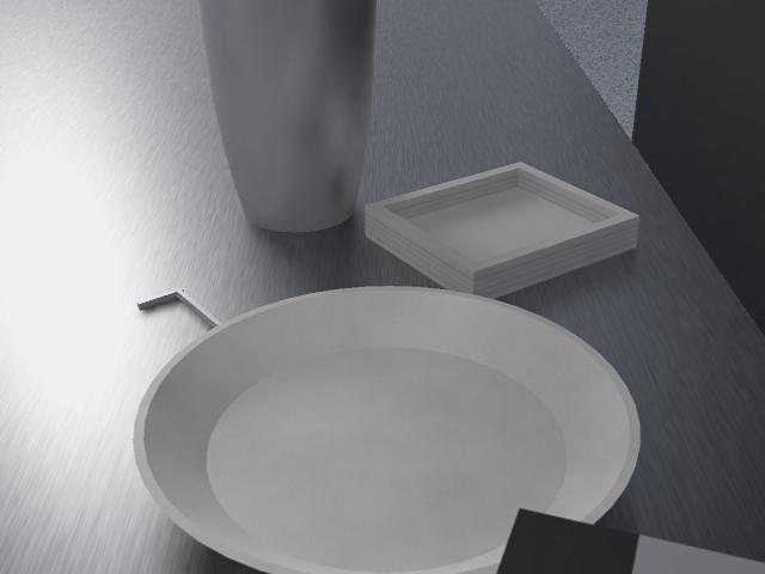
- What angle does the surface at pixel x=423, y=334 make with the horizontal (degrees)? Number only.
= 40
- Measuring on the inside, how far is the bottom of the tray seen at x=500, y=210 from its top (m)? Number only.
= 0.011
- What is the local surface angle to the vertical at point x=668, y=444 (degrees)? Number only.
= 90
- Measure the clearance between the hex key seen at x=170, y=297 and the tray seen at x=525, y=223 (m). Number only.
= 0.102
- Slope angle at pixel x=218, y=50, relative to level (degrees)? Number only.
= 88
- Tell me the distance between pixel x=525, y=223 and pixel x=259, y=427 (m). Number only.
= 0.210
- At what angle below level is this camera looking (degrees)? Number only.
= 29
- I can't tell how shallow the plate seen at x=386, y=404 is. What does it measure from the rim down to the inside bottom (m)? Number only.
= 0.017
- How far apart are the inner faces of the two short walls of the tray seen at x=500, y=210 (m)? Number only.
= 0.092
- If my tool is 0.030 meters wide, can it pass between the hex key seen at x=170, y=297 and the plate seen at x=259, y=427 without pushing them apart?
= no
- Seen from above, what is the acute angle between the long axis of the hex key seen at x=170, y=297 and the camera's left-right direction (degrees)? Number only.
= 53
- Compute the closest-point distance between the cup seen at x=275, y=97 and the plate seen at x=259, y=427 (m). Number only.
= 0.100
